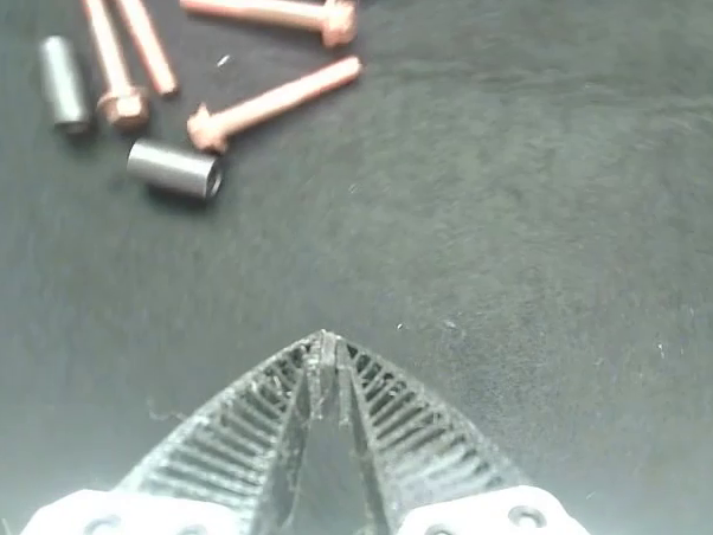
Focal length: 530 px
Find the distance between the spot at <707, 359> and the camera.
Answer: 22 centimeters
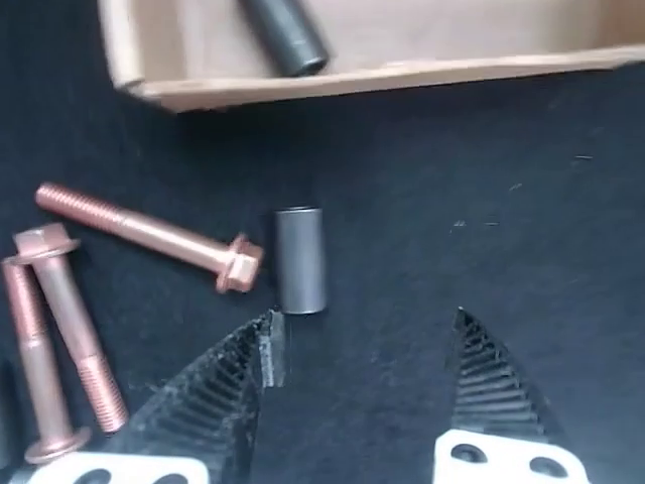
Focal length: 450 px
Find the distance between the copper bolt @ <151, 234> and the camera.
Answer: 15 centimeters
